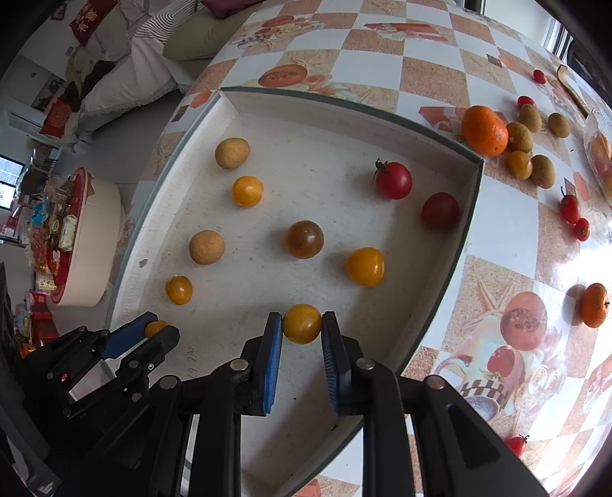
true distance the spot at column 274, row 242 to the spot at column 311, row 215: 3.0 cm
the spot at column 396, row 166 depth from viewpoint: 12.0 cm
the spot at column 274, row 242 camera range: 15.3 cm
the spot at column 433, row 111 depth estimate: 13.7 cm
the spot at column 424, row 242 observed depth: 12.8 cm
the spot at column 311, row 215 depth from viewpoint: 14.9 cm
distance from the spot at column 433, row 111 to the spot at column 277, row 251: 16.6 cm
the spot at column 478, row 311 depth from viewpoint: 11.5 cm
